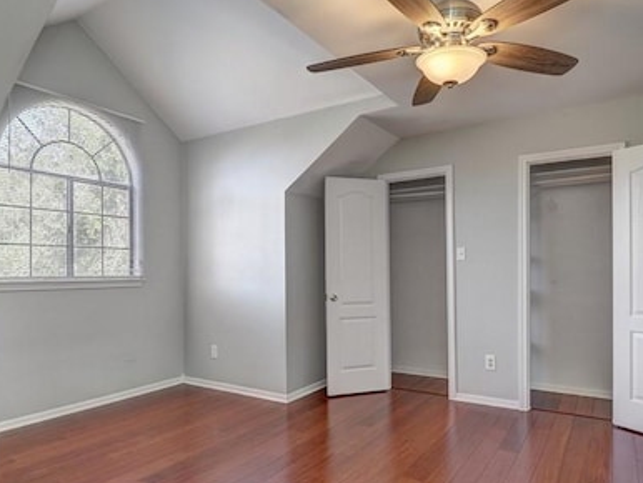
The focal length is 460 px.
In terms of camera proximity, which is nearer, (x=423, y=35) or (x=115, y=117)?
(x=423, y=35)

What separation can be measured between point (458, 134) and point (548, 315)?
6.12 feet

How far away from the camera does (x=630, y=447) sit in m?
2.87

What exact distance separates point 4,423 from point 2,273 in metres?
1.09

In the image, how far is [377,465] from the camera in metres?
2.66

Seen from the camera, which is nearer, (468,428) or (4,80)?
(4,80)

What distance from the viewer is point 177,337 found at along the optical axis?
4.62 meters

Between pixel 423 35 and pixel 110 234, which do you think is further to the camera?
pixel 110 234

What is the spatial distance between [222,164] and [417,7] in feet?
10.0

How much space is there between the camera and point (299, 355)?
13.7 ft

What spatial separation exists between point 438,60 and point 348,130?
1.92 meters

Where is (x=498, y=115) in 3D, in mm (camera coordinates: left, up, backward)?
(-1429, 1001, -3758)

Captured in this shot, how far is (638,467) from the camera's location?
258 centimetres

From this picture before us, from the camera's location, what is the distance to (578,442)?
2.96 m

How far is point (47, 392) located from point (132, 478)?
1503 millimetres

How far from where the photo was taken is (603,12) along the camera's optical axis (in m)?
2.30

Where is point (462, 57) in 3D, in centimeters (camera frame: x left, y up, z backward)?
(-58, 75, -193)

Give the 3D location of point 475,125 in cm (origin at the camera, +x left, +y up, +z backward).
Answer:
(-131, 98, -398)

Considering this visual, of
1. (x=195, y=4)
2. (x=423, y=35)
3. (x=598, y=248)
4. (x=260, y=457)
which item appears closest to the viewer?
(x=423, y=35)

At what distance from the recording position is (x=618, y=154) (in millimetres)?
3304

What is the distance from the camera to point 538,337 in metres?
4.26

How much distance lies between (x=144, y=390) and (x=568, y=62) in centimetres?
415

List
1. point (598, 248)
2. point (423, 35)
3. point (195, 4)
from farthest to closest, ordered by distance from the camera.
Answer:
point (598, 248)
point (195, 4)
point (423, 35)
